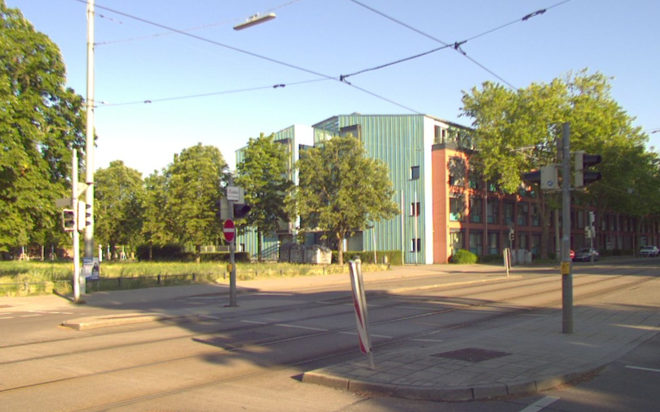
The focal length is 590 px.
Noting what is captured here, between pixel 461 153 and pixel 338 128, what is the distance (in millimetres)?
12421

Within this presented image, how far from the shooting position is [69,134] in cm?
2401

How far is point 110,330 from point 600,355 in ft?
27.3

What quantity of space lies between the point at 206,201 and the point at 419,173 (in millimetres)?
21242

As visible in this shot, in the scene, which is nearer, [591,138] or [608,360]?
[608,360]

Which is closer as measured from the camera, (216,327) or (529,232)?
(216,327)

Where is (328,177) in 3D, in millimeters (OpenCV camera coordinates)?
(-159, -1884, 41399)

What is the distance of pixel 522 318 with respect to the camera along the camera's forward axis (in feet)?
42.0

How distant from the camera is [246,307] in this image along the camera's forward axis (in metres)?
15.3

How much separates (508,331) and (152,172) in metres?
53.3

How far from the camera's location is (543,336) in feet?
33.2

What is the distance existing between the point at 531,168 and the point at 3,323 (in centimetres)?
5241

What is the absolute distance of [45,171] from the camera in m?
24.4

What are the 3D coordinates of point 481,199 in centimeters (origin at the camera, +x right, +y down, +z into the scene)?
(1489, -56, 6005)

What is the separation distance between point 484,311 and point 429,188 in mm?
41093

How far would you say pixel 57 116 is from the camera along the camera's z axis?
24235 millimetres

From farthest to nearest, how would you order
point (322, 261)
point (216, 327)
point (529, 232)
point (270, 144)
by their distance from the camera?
point (529, 232)
point (270, 144)
point (322, 261)
point (216, 327)

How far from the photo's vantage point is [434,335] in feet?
34.4

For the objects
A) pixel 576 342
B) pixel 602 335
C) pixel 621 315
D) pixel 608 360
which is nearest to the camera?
pixel 608 360

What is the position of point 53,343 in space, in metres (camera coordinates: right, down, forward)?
(-4.66, 2.25, 9.59)

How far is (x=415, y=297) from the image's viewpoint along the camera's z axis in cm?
1838

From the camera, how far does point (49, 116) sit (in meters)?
24.4

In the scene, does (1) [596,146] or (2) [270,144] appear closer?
(2) [270,144]
